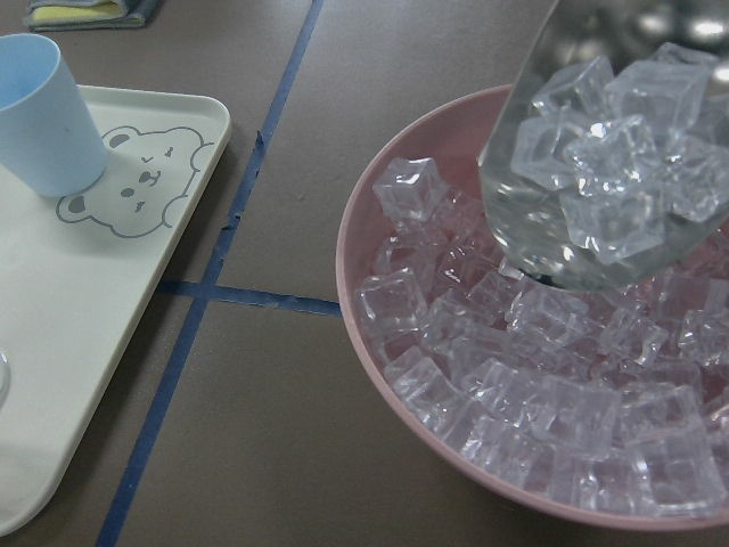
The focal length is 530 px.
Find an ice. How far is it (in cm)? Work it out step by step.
Pixel: (411, 188)
Edges: (389, 216), (433, 160)
Size in the image = sqrt((433 - 389)^2 + (216 - 160)^2) = 71 px
True size: about 3.4 cm
Depth = focal length * true size / size in the image = 530 * 3.4 / 71 = 25.4 cm
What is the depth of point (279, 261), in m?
0.33
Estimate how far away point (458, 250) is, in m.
0.26
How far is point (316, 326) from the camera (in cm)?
30.6
